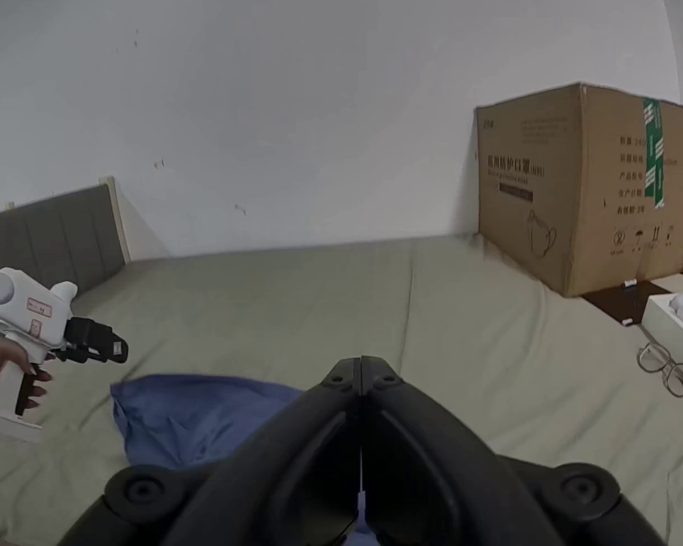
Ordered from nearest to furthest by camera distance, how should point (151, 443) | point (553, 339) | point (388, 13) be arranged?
point (151, 443)
point (553, 339)
point (388, 13)

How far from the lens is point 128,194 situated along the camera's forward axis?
3.743ft

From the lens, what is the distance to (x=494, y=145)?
0.92m

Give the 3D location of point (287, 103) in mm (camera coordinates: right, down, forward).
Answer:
(-201, -603, 1012)

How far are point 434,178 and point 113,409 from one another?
45.99 inches

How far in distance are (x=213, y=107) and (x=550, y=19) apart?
1.44 meters

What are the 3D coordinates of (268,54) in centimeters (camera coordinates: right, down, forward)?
(-27.6, -77.9, 93.9)

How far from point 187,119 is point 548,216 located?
1261 mm

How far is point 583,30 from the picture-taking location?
0.81 meters

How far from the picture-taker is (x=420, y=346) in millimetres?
552

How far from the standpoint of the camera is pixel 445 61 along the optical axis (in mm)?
936

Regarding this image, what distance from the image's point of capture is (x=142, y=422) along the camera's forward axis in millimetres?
388

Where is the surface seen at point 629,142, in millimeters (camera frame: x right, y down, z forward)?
(660, -275, 473)

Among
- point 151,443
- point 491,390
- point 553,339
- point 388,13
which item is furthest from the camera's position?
point 388,13

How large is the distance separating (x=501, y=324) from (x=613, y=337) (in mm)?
239

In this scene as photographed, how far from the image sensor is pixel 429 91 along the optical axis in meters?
0.98

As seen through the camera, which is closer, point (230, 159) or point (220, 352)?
point (220, 352)

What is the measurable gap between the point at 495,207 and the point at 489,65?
55.9cm

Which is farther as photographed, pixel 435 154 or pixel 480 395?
pixel 435 154

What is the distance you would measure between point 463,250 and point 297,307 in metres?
0.59

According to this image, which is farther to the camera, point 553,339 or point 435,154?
point 435,154

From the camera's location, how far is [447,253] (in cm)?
98.9

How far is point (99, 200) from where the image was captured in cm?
101.8
